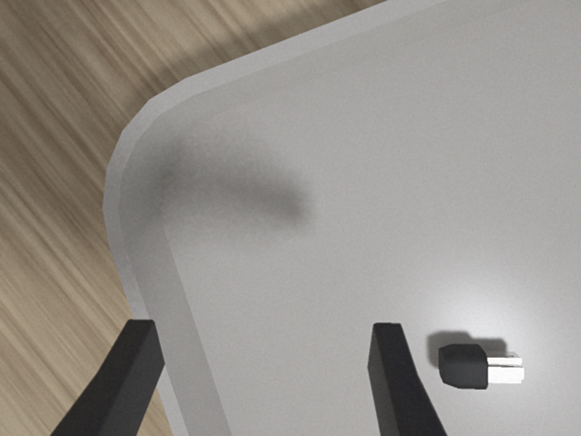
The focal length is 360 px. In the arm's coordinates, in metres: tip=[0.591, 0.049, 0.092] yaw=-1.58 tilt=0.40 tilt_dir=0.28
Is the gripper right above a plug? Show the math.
Plug: pixel (477, 366)
Spot straight below the gripper: (297, 274)
Offset right in the image ≈ 0.081 m
Offset up in the image ≈ -0.033 m
Image right, in the arm's axes = (cos(yaw), sin(yaw)) = (cos(-1.58), sin(-1.58)) = (-0.009, -1.000)
Image up, in the arm's axes = (-sin(yaw), cos(yaw)) = (1.000, -0.009)
Move = offset right * image right + offset up * image up = 0.081 * (-0.009, -1.000) + (-0.033) * (1.000, -0.009) = (-0.034, -0.081) m
Target = tip + move = (0.591, 0.049) + (-0.034, -0.081) = (0.557, -0.032) m
Length of the move = sqrt((-0.034)^2 + (-0.081)^2) = 0.088 m
Lined up (within 0.02 m)? 0.088 >= 0.02, so no
